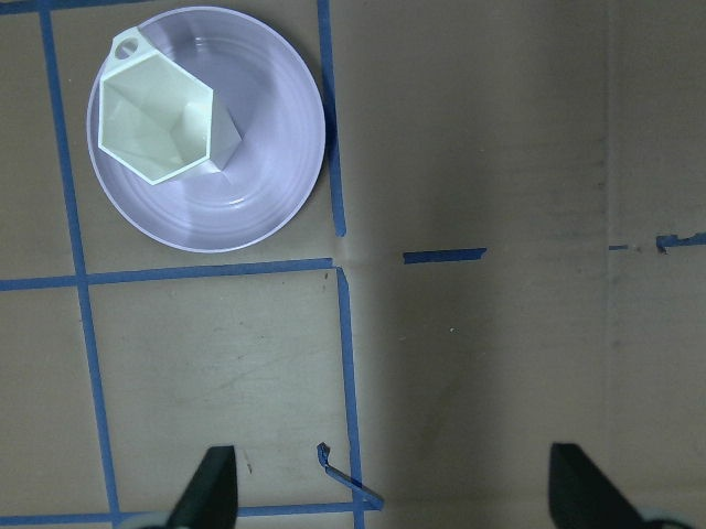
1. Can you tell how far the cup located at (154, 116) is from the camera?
around 41.3 cm
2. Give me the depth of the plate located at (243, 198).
around 45.1 cm
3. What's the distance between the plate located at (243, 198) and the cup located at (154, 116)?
around 9.6 cm
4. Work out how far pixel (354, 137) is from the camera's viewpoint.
around 44.5 cm
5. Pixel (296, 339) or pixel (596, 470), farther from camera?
pixel (296, 339)
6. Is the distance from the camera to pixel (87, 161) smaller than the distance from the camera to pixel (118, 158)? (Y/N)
N
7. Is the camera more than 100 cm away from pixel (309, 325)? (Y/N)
N
